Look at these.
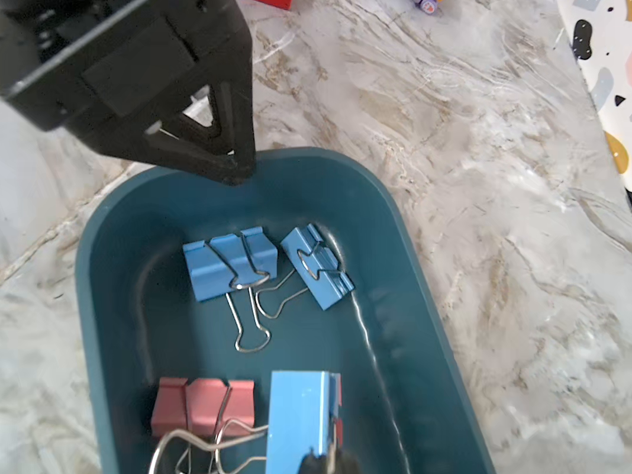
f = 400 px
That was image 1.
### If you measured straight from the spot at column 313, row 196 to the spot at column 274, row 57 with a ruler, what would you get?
138 mm.

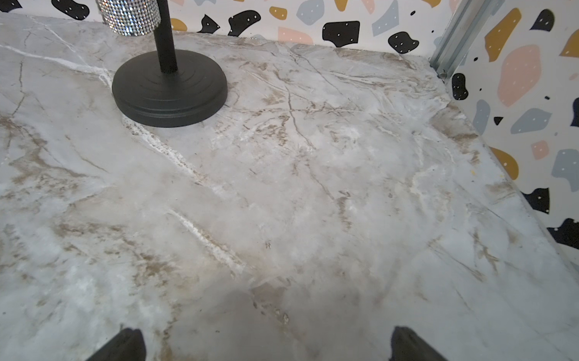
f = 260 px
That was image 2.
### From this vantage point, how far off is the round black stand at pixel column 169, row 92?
237 mm.

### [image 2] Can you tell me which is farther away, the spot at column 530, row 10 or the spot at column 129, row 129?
The spot at column 530, row 10.

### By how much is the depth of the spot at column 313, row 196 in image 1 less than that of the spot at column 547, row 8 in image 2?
62 mm.

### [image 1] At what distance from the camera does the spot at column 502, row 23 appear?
439 mm.

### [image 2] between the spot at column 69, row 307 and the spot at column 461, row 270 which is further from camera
The spot at column 461, row 270.

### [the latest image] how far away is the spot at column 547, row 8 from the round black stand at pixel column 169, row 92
413 mm.

